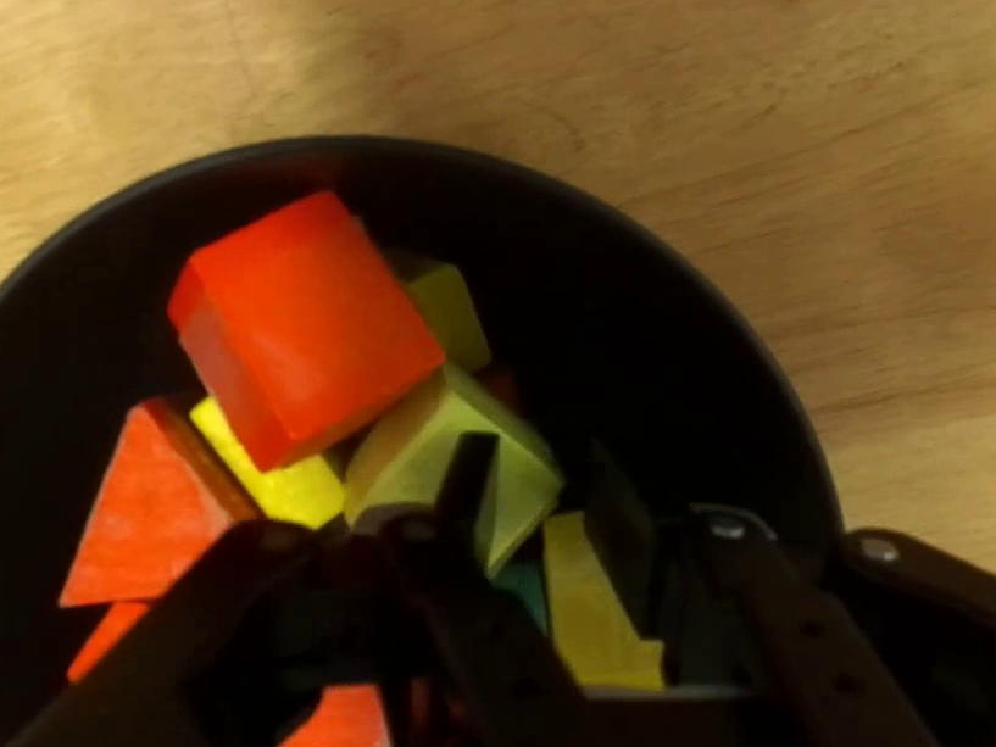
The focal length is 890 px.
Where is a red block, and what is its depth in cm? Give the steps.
Position in the image: (306, 338)
Opposite edges: (239, 230), (360, 426)
Size in pixels = sqrt((360 - 239)^2 + (426 - 230)^2) = 230 px
Physical size ≈ 4.0 cm
Depth = focal length * physical size / size in pixels = 890 * 4.0 / 230 = 15.5 cm
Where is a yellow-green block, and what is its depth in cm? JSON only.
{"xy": [398, 466], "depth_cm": 15.6}
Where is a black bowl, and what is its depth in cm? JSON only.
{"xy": [647, 374], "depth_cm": 17.6}
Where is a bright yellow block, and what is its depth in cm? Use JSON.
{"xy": [295, 490], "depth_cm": 17.4}
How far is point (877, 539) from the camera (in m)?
0.123
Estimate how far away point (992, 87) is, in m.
0.190
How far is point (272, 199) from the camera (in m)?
0.158
